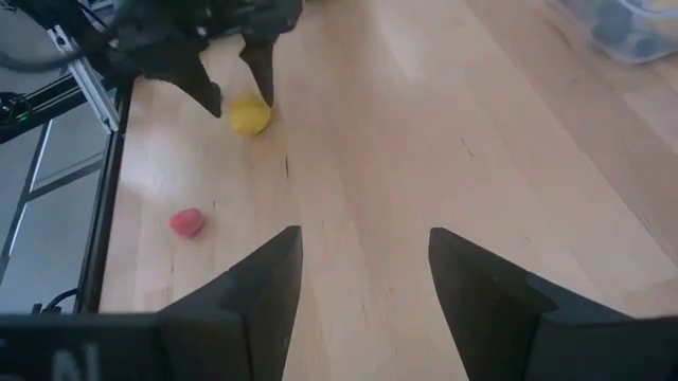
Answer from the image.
Along the viewing direction, how far away is the surface at (532, 59)?
=> 12.5 inches
Tell me: the surface at (480, 160) or the surface at (601, 365), which is nearer the camera?
=> the surface at (601, 365)
Looking at this photo, is the surface at (617, 215) or the surface at (434, 36) farther from where the picture was taken?
=> the surface at (434, 36)
Between the surface at (141, 94) and the surface at (654, 135), which is nearer the lens?
=> the surface at (654, 135)
